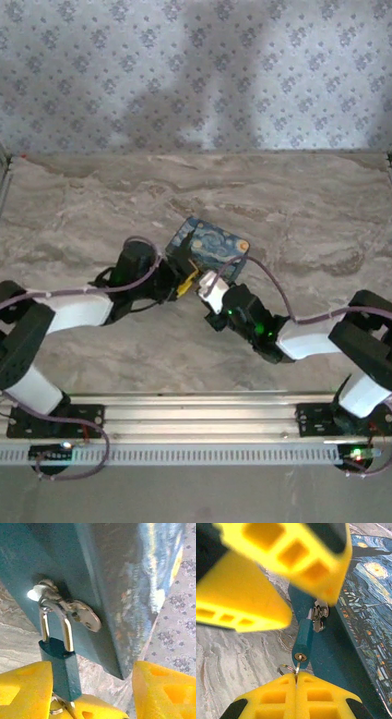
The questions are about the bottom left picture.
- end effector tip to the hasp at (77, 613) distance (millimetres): 25
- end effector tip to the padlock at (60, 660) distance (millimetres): 14
